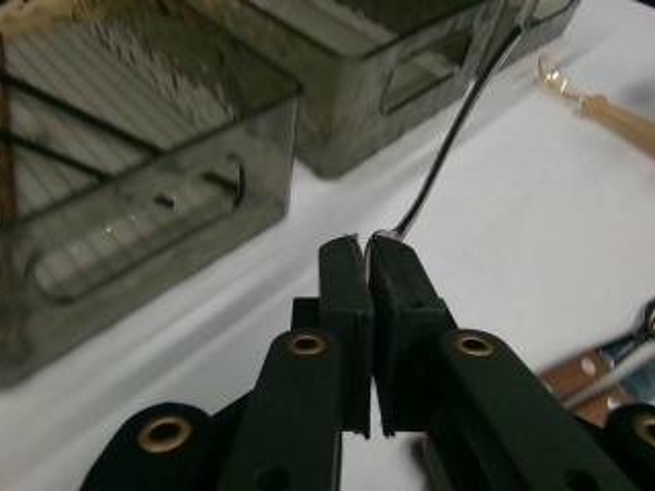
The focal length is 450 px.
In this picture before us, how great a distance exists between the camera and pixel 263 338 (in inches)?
7.67

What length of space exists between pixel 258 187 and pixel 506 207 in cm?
15.2

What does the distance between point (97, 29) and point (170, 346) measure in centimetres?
25.1

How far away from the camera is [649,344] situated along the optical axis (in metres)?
0.215

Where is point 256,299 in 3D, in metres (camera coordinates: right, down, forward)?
(-0.033, 0.025, 0.206)

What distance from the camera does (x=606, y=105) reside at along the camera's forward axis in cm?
32.6

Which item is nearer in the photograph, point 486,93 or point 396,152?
point 396,152

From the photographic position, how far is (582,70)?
14.80 inches

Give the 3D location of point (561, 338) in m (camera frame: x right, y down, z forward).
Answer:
(0.113, 0.045, 0.214)

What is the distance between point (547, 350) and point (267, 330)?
0.131m

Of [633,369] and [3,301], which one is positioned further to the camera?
[633,369]

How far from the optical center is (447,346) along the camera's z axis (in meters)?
0.071

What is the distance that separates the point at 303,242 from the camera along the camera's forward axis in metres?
0.229

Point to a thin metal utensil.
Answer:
(447, 144)

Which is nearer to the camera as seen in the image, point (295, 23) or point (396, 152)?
point (396, 152)

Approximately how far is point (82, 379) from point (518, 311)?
0.650ft

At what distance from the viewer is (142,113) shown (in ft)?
0.889

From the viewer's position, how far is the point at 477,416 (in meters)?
0.057
